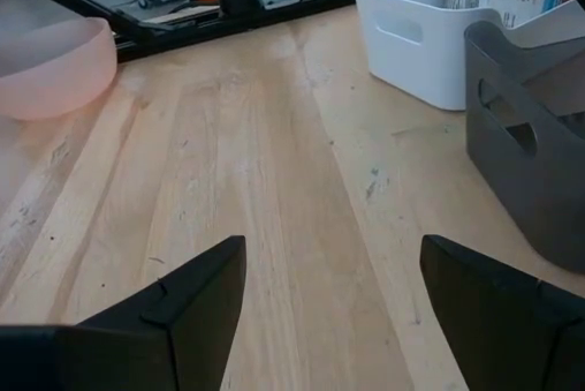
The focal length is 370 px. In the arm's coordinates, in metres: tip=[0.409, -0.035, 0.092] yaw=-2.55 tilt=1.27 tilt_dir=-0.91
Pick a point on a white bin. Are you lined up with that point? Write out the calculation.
White bin: at (413, 29)
Going straight down, the gripper lands at: (362, 383)
Error right in the image ≈ 0.076 m
Error up in the image ≈ 0.217 m
Image right, in the arm's axes = (cos(yaw), sin(yaw)) = (cos(-2.55), sin(-2.55)) = (-0.830, -0.558)
Image up, in the arm's axes = (-sin(yaw), cos(yaw)) = (0.558, -0.830)
Move = error right * image right + error up * image up = 0.076 * (-0.830, -0.558) + 0.217 * (0.558, -0.830) = (0.058, -0.223) m
New position = tip + move = (0.409, -0.035) + (0.058, -0.223) = (0.467, -0.258) m
Distance to move = sqrt(0.058^2 + (-0.223)^2) = 0.230 m
Lined up (within 0.02 m)? 0.230 >= 0.02, so no
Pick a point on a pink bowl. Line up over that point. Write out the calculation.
Pink bowl: at (45, 73)
Going straight down, the gripper lands at: (362, 383)
Error right in the image ≈ -0.287 m
Error up in the image ≈ 0.305 m
Image right, in the arm's axes = (cos(yaw), sin(yaw)) = (cos(-2.55), sin(-2.55)) = (-0.830, -0.558)
Image up, in the arm's axes = (-sin(yaw), cos(yaw)) = (0.558, -0.830)
Move = error right * image right + error up * image up = -0.287 * (-0.830, -0.558) + 0.305 * (0.558, -0.830) = (0.408, -0.093) m
New position = tip + move = (0.409, -0.035) + (0.408, -0.093) = (0.817, -0.128) m
Distance to move = sqrt(0.408^2 + (-0.093)^2) = 0.418 m
Lined up already (within 0.02 m)? 0.418 >= 0.02, so no
